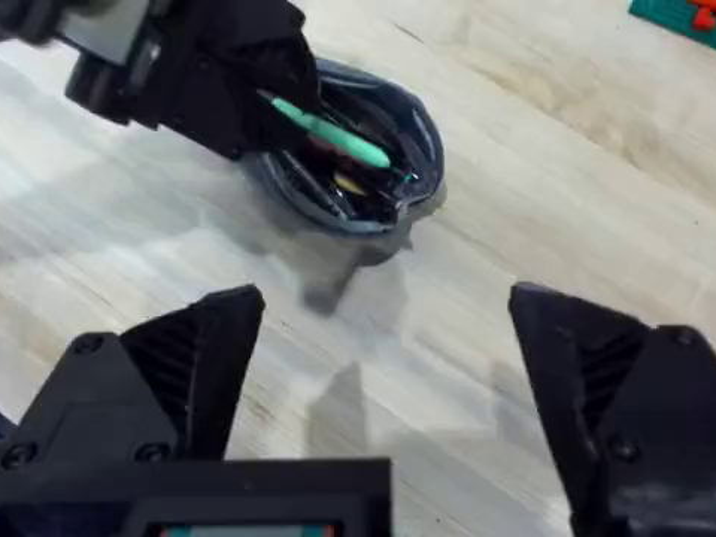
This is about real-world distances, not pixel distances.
1. Estimate the distance that separates the spot at pixel 555,215 and the spot at pixel 688,312.
5.1 inches
2. How far is the spot at pixel 303,376 from me, looking through this camera?
16.8 inches
3. camera to the spot at pixel 495,300 distance pls
17.0 inches
